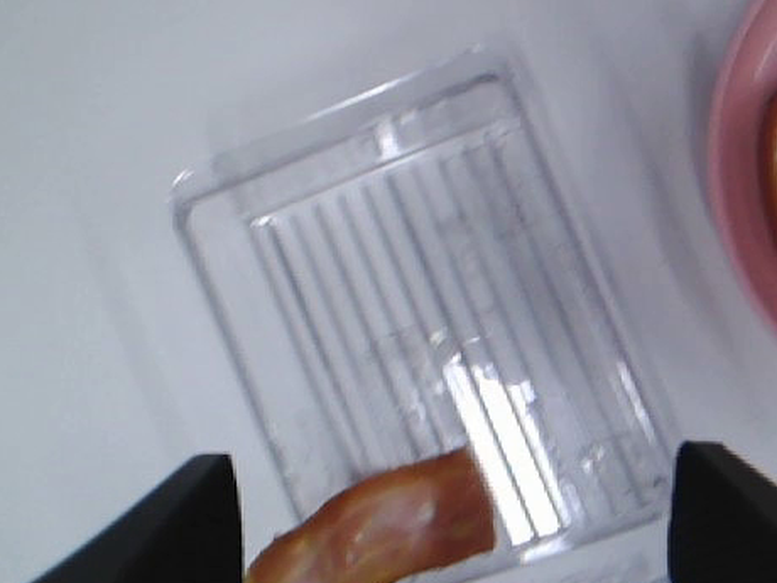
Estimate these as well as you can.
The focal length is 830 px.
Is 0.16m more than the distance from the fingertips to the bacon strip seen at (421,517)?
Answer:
No.
